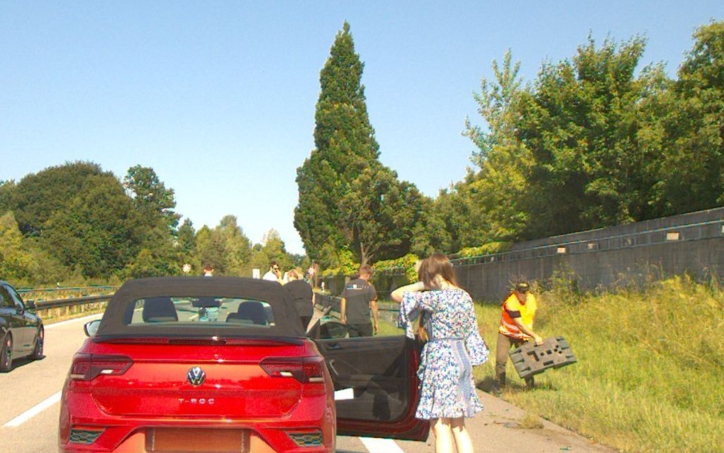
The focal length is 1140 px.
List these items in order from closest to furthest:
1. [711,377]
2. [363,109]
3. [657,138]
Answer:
[711,377], [657,138], [363,109]

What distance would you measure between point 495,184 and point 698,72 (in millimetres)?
18350

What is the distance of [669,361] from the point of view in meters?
18.0

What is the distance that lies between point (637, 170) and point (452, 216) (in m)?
23.1

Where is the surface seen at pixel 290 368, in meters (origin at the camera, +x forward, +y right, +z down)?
(6.92, -0.43, 0.82)

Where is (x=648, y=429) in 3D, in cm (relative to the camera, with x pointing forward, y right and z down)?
(1114, 271, 184)

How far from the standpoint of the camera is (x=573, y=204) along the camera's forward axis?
107ft

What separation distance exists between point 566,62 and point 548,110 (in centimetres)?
154

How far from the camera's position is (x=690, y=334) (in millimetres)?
18852

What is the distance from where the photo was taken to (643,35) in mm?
30888

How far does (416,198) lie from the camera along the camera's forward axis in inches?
2096

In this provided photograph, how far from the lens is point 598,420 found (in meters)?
12.4

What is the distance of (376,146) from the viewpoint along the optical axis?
6600 cm

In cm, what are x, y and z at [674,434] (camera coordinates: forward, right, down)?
(1115, 294, 188)

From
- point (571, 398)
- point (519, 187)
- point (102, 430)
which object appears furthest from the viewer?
point (519, 187)

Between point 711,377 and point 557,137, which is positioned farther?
point 557,137

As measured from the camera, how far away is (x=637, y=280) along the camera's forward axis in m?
25.4

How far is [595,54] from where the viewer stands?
102ft

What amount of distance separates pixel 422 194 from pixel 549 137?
82.5 feet

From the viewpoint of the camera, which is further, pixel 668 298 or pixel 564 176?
pixel 564 176

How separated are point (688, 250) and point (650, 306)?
1838 mm

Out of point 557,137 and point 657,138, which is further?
point 557,137

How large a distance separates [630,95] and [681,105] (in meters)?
7.94
